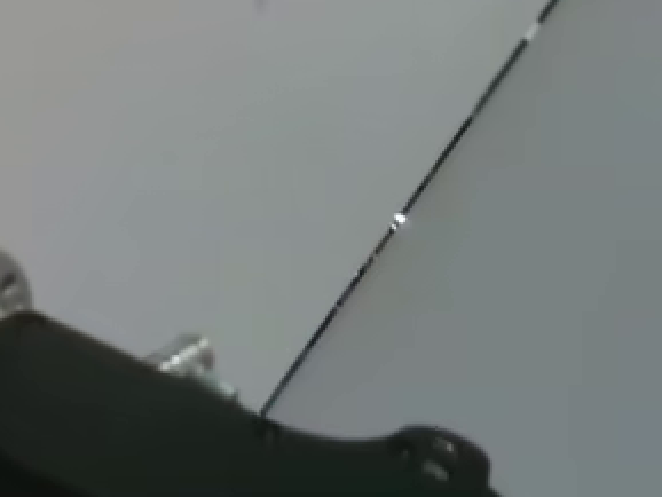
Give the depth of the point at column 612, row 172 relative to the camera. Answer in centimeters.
78.0

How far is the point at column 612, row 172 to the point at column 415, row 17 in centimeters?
16.2

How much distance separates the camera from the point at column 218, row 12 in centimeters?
77.9

